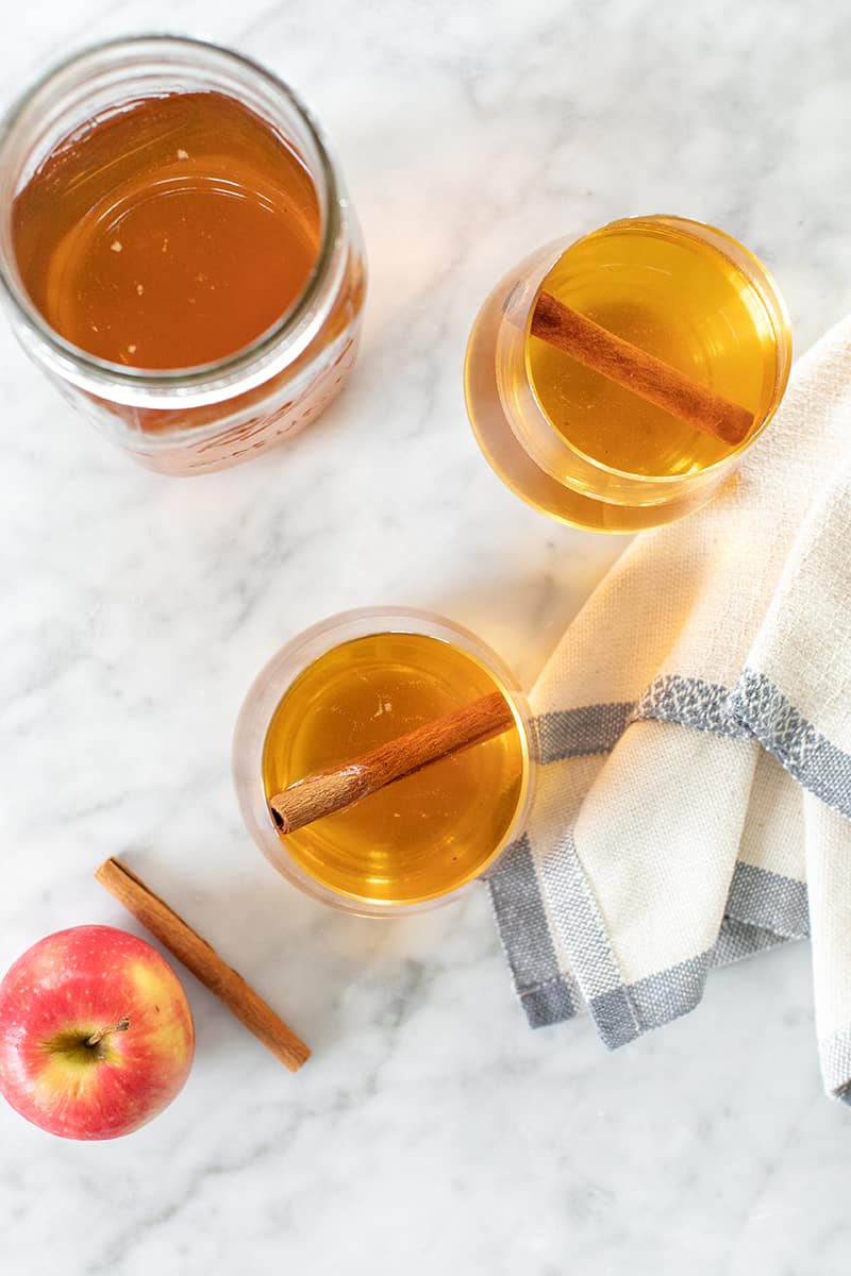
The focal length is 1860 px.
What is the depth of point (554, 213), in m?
0.617
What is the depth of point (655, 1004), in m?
0.605
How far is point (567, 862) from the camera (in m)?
0.605
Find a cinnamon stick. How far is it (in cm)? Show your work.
Pixel: (389, 764)
Edges: (274, 817), (510, 707)
Apparent span = sqrt((510 - 274)^2 + (817 - 707)^2) = 260 px
Actual span: about 8.0 cm
Distance from the camera = focal length * actual span / apparent span = 1860 * 8.0 / 260 = 57.2 cm
